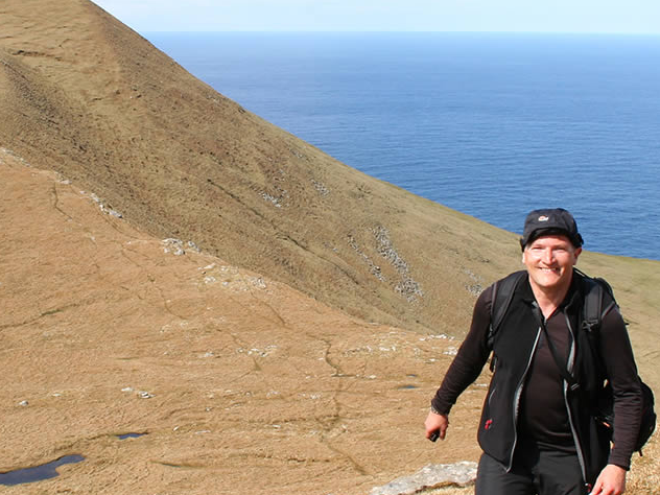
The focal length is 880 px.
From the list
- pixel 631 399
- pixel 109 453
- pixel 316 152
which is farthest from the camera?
pixel 316 152

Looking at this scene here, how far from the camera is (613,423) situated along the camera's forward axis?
560 centimetres

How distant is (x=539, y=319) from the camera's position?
18.7 feet

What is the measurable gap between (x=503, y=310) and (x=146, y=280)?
75.2 feet

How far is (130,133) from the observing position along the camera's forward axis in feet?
171

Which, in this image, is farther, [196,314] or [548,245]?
[196,314]

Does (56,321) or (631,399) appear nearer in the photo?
(631,399)

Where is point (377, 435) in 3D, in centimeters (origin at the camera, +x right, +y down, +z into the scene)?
(106, 424, 1967)

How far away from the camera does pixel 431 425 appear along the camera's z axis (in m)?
6.36

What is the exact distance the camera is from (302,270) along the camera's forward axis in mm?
42397

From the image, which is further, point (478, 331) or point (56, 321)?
point (56, 321)

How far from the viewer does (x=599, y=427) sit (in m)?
5.70

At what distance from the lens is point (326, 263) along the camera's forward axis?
45.5 m

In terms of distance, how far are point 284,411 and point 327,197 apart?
122ft

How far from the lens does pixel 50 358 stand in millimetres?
22750

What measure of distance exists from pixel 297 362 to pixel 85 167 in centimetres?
2273

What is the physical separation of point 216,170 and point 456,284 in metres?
16.0

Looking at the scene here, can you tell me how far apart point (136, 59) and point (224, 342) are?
41767 millimetres

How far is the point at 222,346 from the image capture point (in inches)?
967

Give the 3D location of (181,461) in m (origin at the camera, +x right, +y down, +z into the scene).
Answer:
(-3.05, 4.37, 17.92)

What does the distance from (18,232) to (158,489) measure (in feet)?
52.0

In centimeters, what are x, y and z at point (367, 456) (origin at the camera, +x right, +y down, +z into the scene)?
(78, 441, 1844)

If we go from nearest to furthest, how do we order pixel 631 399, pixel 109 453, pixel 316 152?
pixel 631 399 < pixel 109 453 < pixel 316 152
